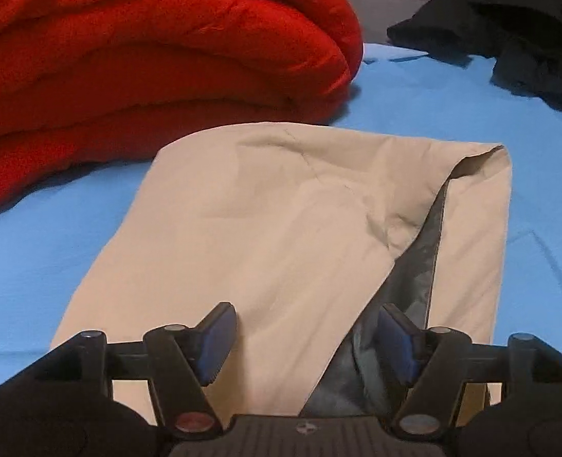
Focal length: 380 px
From this vantage point, how far off is the spot at (61, 317)? (in mm) No need to be exact. Just the number.
=> 205
Guess how far the folded red blanket at (115, 29) is from the lens. (in mm) No need to be exact. Just the number.
=> 190
